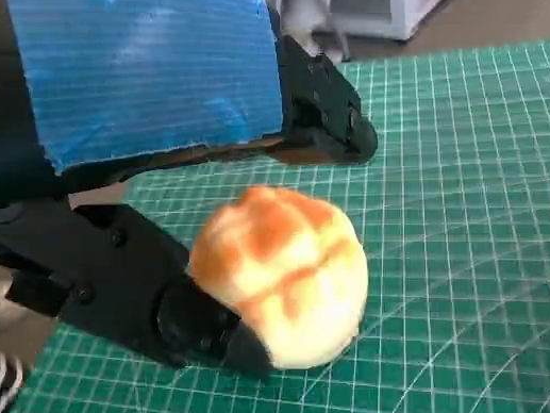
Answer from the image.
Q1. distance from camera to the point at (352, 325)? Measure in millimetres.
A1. 160 mm or so.

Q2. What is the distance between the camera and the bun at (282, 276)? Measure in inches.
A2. It's 6.0 in away.

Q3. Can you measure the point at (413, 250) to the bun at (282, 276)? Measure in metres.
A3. My estimate is 0.074 m.

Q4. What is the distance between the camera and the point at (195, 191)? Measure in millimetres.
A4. Around 258 mm.

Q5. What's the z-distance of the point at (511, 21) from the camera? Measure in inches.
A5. It's roughly 56.3 in from the lens.

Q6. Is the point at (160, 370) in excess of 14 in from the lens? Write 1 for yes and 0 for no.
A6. 0

